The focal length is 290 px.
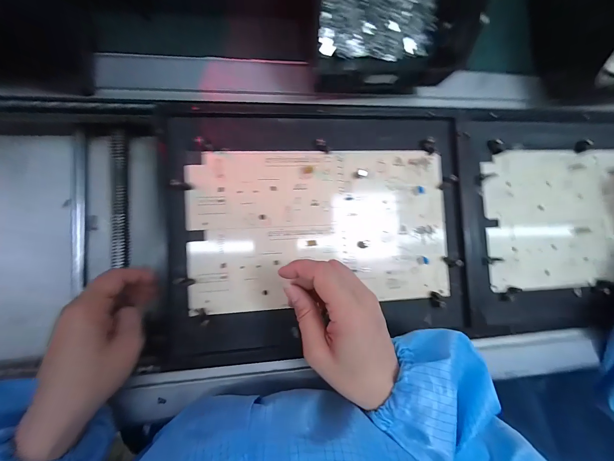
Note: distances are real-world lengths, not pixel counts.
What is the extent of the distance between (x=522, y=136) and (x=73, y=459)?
546 millimetres

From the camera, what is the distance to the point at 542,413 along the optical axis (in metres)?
0.568

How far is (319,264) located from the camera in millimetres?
225

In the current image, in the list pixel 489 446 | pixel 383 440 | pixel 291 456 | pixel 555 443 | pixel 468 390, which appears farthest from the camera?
pixel 555 443

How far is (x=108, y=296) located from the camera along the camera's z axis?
243 millimetres

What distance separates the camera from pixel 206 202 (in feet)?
0.996

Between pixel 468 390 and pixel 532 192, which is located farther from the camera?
pixel 532 192

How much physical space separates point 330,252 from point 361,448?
0.589 feet

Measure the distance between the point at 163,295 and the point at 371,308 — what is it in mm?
207

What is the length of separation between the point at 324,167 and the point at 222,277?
0.166 metres

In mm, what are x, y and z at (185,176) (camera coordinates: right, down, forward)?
(-128, -57, 300)

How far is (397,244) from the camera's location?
0.332 m

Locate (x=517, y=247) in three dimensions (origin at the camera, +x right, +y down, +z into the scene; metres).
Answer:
(0.260, 0.021, 0.354)

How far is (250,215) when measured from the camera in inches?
12.30

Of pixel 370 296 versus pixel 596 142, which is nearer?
pixel 370 296

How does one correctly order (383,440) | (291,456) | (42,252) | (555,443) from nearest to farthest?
1. (291,456)
2. (383,440)
3. (42,252)
4. (555,443)

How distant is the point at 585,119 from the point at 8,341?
79.4cm

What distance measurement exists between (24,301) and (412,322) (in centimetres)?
51.0

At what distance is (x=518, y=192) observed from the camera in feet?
1.173

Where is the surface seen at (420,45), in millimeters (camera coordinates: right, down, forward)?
(119, -194, 300)

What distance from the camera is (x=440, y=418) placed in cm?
20.2

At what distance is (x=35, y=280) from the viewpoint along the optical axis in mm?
398

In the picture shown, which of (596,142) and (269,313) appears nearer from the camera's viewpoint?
(269,313)
